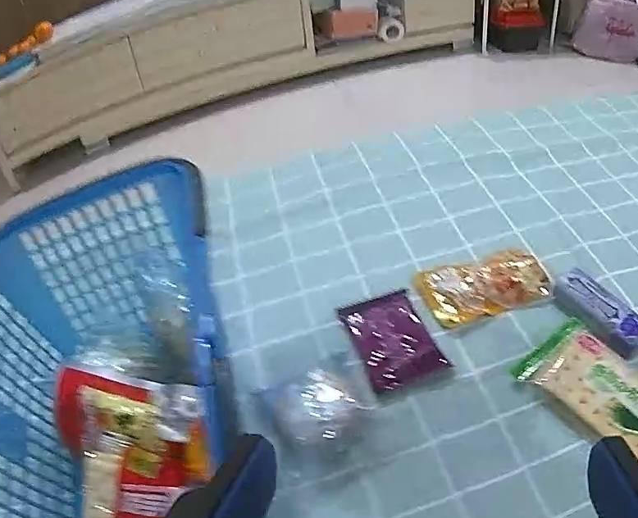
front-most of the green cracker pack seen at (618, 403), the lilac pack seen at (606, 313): green cracker pack
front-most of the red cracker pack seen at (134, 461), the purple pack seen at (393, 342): red cracker pack
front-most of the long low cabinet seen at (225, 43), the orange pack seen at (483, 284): orange pack
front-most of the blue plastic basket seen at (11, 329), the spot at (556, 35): blue plastic basket seen at (11, 329)
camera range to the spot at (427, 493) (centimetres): 26.1
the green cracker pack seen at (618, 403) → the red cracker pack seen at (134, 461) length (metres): 0.291
